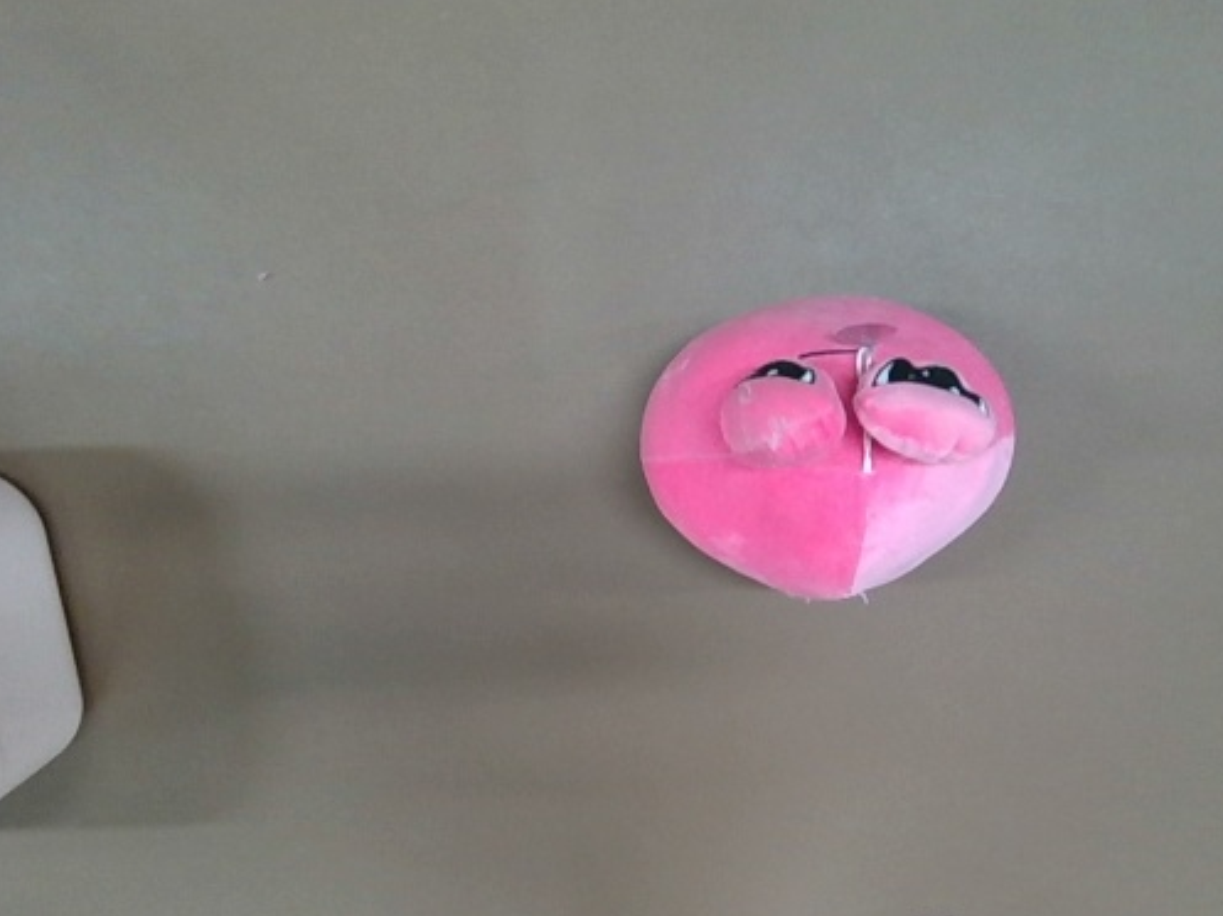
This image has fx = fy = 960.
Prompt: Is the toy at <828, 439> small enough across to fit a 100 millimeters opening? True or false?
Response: false

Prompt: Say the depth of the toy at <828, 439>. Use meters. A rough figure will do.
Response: roughly 0.38 meters

